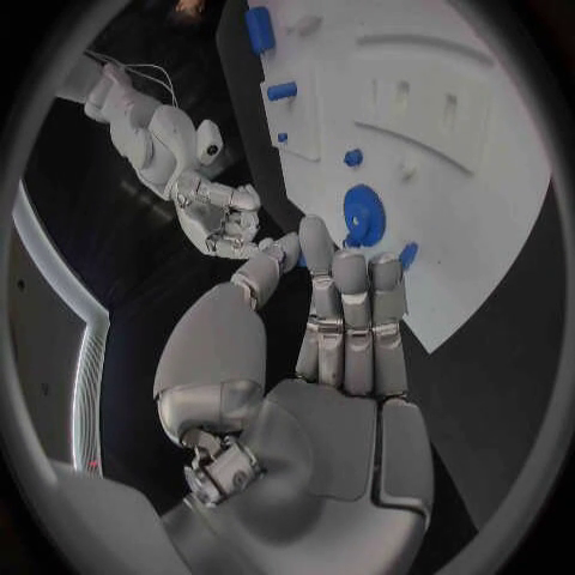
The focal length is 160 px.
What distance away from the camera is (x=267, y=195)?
587mm

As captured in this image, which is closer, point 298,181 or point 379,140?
point 379,140

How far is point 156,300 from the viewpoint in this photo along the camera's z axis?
101.5 centimetres

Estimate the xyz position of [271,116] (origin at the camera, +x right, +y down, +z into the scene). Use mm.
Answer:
(-36, -246, 232)

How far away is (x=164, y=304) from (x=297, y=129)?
1234 mm

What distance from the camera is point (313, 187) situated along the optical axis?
10.40 inches

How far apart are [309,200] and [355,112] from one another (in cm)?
18.7

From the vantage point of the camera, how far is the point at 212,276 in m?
0.97

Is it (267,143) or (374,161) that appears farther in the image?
(267,143)

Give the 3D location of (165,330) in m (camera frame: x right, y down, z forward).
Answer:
(-0.814, 0.222, 0.866)

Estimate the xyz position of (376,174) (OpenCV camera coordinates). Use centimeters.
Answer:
(8.7, -9.2, 13.8)

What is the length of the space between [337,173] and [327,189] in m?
0.04

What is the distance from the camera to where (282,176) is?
15.00 inches

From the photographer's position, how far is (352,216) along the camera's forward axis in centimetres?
17.9

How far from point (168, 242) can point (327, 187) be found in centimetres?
155.1

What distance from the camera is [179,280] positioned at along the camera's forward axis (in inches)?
40.83

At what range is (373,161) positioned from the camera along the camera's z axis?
5.27 inches

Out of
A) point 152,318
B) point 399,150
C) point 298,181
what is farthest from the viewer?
point 152,318

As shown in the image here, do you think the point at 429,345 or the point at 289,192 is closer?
the point at 429,345

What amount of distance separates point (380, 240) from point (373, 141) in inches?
3.42

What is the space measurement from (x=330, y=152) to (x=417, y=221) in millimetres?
130

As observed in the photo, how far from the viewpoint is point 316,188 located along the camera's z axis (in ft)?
0.84

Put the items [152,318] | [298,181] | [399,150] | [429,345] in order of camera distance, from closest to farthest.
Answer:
[399,150], [429,345], [298,181], [152,318]
